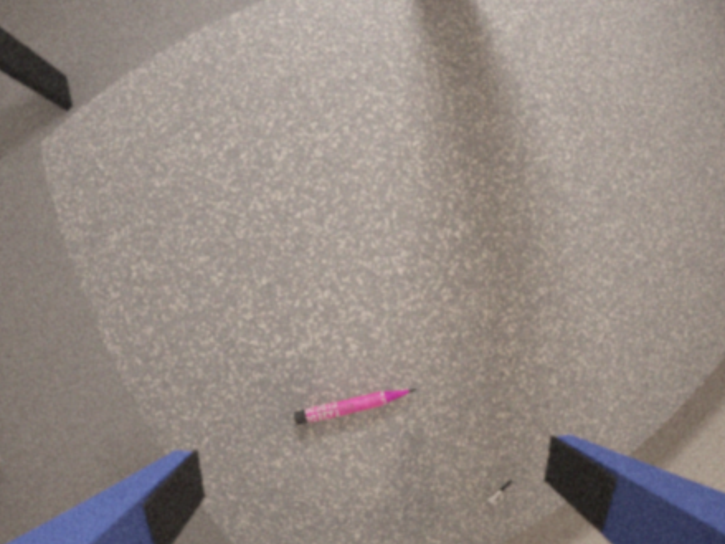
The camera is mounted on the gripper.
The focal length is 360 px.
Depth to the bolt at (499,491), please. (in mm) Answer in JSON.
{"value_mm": 329}
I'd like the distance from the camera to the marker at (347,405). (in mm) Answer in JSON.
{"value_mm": 315}
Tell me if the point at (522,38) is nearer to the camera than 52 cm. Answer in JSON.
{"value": true}
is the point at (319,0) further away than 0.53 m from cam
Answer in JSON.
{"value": false}
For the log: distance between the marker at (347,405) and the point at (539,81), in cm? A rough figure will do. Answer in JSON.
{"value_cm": 42}
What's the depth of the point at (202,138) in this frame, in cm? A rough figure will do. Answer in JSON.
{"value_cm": 33}
